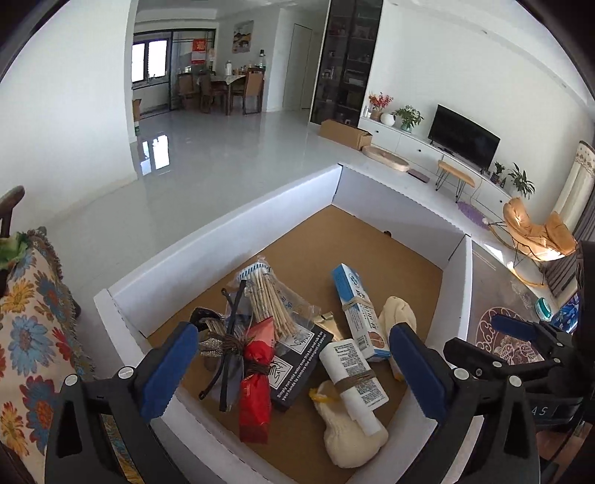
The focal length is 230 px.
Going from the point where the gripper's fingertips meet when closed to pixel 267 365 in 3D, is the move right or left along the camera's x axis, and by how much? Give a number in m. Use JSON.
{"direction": "left", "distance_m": 0.021}

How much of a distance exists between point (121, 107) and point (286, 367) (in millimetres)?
1861

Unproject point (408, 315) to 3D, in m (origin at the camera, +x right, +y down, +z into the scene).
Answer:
(0.140, 0.068, 0.243)

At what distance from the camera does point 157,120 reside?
313.0 centimetres

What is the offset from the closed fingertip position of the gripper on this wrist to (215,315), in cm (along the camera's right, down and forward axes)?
(-7.0, 1.8, 6.9)

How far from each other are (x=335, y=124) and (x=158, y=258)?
2.972 m

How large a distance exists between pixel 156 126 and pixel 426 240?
4.075 m

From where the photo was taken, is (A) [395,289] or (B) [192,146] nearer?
(A) [395,289]

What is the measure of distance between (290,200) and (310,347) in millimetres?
214

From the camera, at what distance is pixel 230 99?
324.3 cm

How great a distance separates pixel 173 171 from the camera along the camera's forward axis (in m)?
1.712

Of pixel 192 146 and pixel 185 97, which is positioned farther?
pixel 185 97

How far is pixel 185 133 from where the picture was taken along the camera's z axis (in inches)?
99.01

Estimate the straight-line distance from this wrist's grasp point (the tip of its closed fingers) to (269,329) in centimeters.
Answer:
8.3

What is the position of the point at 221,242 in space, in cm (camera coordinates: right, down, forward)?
(-8.2, -1.9, 25.8)

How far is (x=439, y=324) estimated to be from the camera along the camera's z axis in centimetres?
26.2

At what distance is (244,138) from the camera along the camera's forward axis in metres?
2.466

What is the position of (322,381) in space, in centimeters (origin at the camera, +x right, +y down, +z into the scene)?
(3.4, 13.3, 22.2)

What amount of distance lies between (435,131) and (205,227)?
3068 millimetres

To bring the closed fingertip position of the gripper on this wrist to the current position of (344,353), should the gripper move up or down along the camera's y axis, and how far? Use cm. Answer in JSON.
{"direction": "down", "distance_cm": 6.1}

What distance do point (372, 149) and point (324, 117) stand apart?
102.1 cm

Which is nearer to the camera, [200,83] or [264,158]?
[264,158]

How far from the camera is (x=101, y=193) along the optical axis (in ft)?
4.094

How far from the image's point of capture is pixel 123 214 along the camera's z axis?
1.227m

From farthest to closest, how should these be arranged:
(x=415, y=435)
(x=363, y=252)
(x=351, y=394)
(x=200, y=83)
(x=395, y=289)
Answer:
(x=200, y=83), (x=363, y=252), (x=395, y=289), (x=351, y=394), (x=415, y=435)

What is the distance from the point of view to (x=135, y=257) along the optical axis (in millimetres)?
1023

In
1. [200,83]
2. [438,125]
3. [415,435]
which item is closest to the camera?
[415,435]
